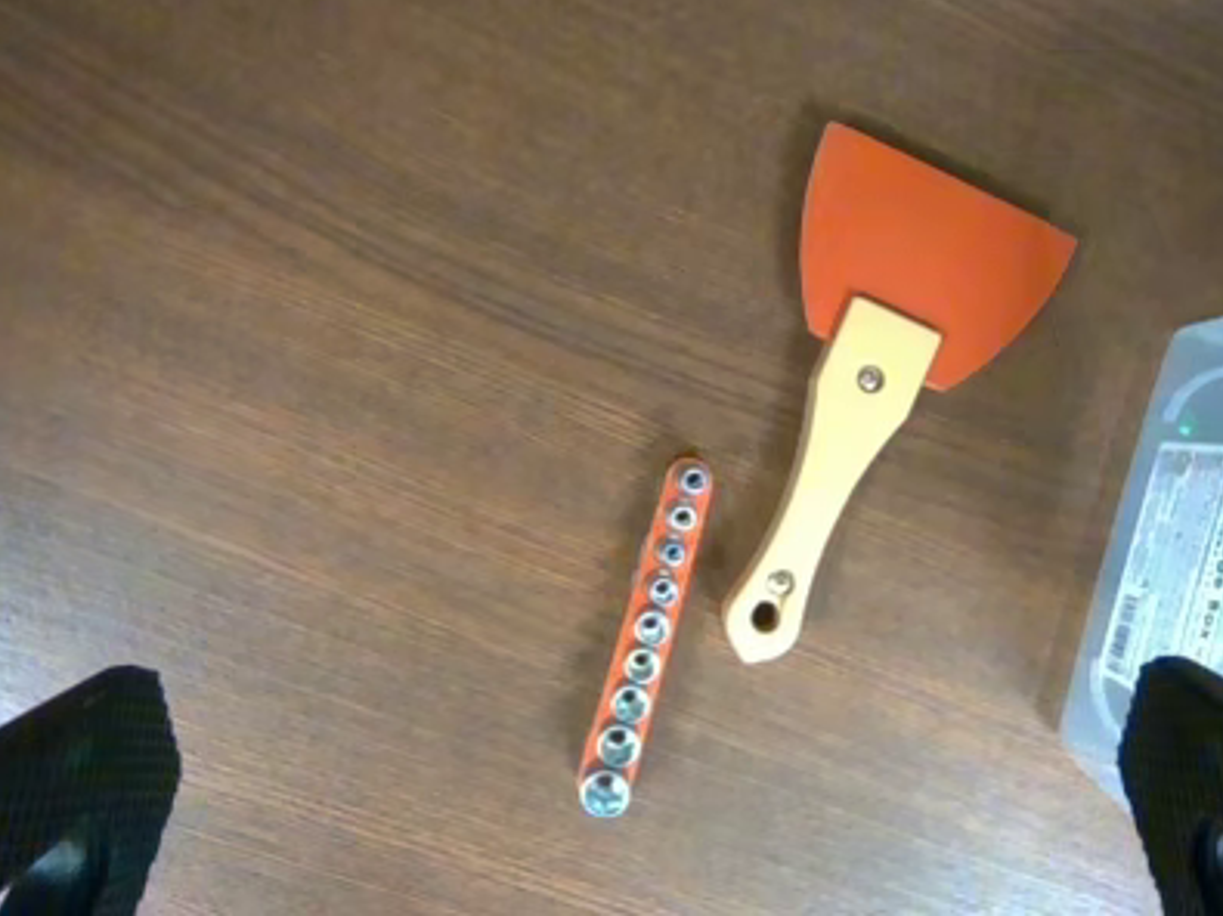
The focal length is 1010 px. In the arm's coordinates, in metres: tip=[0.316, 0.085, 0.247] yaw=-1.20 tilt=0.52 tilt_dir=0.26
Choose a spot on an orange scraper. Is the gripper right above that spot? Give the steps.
Orange scraper: pixel (933, 267)
Where the gripper would land: (605, 501)
Error right in the image ≈ 0.113 m
Error up in the image ≈ 0.083 m
Image right, in the arm's axes = (cos(yaw), sin(yaw)) = (cos(-1.20), sin(-1.20)) = (0.362, -0.932)
Image up, in the arm's axes = (-sin(yaw), cos(yaw)) = (0.932, 0.362)
Move = error right × image right + error up × image up = 0.113 × (0.362, -0.932) + 0.083 × (0.932, 0.362) = (0.118, -0.075) m
Target = tip + move = (0.316, 0.085) + (0.118, -0.075) = (0.434, 0.010) m
Length of the move = √(0.118² + (-0.075)²) = 0.140 m
Lined up (within 0.02 m)? 0.140 ≥ 0.02, so no
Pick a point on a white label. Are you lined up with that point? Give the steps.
White label: pixel (1181, 611)
Where the gripper would land: (605, 501)
Error right in the image ≈ 0.170 m
Error up in the image ≈ -0.026 m
Image right, in the arm's axes = (cos(yaw), sin(yaw)) = (cos(-1.20), sin(-1.20)) = (0.362, -0.932)
Image up, in the arm's axes = (-sin(yaw), cos(yaw)) = (0.932, 0.362)
Move = error right × image right + error up × image up = 0.170 × (0.362, -0.932) + (-0.026) × (0.932, 0.362) = (0.037, -0.168) m
Target = tip + move = (0.316, 0.085) + (0.037, -0.168) = (0.353, -0.083) m
Length of the move = √(0.037² + (-0.168)²) = 0.172 m
Lined up (within 0.02 m)? 0.172 ≥ 0.02, so no
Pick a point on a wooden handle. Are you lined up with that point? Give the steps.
Wooden handle: pixel (877, 357)
Where the gripper would land: (605, 501)
Error right in the image ≈ 0.092 m
Error up in the image ≈ 0.051 m
Image right, in the arm's axes = (cos(yaw), sin(yaw)) = (cos(-1.20), sin(-1.20)) = (0.362, -0.932)
Image up, in the arm's axes = (-sin(yaw), cos(yaw)) = (0.932, 0.362)
Move = error right × image right + error up × image up = 0.092 × (0.362, -0.932) + 0.051 × (0.932, 0.362) = (0.081, -0.067) m
Target = tip + move = (0.316, 0.085) + (0.081, -0.067) = (0.397, 0.018) m
Length of the move = √(0.081² + (-0.067)²) = 0.105 m
Lined up (within 0.02 m)? 0.105 ≥ 0.02, so no
